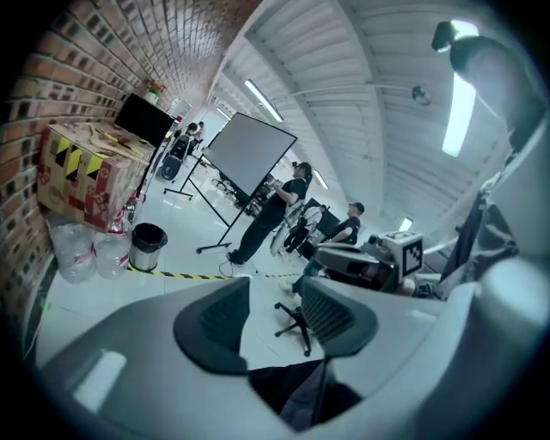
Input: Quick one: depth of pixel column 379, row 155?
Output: 1922 millimeters
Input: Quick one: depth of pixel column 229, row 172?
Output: 1576 millimeters
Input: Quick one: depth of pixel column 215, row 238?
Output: 1760 millimeters
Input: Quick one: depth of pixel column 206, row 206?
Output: 2364 millimeters
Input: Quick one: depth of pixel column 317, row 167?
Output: 4157 millimeters
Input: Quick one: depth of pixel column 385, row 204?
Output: 3108 millimeters
